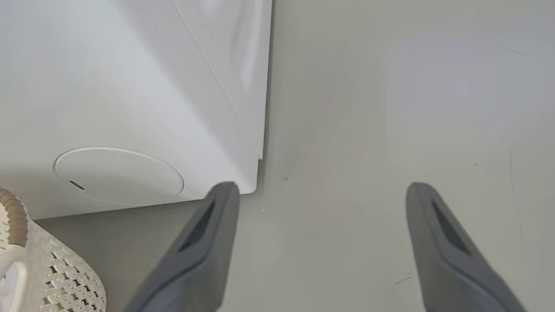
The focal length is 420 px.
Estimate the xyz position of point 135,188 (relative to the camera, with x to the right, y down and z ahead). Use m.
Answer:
(-0.132, 0.030, 0.409)

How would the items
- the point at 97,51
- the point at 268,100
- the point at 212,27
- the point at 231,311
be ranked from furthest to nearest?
1. the point at 268,100
2. the point at 231,311
3. the point at 212,27
4. the point at 97,51

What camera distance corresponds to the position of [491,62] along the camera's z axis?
42.4 centimetres

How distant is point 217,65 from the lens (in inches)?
13.67

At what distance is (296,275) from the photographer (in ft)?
1.26

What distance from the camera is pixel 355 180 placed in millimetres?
410

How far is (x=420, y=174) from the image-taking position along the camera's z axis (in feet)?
1.29

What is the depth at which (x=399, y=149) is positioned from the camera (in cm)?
41.1

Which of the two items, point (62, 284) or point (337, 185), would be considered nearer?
point (62, 284)

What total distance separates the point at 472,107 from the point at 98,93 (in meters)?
0.34

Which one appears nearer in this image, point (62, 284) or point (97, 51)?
point (97, 51)

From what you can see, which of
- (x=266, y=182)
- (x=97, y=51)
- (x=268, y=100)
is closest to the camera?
(x=97, y=51)

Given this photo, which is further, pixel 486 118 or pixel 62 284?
pixel 486 118

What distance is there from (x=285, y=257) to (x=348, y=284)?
0.207 ft

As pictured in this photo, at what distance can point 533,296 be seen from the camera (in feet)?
1.04

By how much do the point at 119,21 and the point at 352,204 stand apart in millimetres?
259

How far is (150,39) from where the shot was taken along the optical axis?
10.04 inches

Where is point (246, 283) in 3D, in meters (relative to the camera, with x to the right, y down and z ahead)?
(-0.027, 0.116, 0.395)

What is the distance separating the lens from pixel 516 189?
1.170ft

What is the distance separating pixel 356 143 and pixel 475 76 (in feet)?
0.48

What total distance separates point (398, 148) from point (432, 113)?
52 mm

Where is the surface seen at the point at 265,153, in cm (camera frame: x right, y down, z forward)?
(-1.1, -0.3, 45.7)

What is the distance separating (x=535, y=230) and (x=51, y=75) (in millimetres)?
381
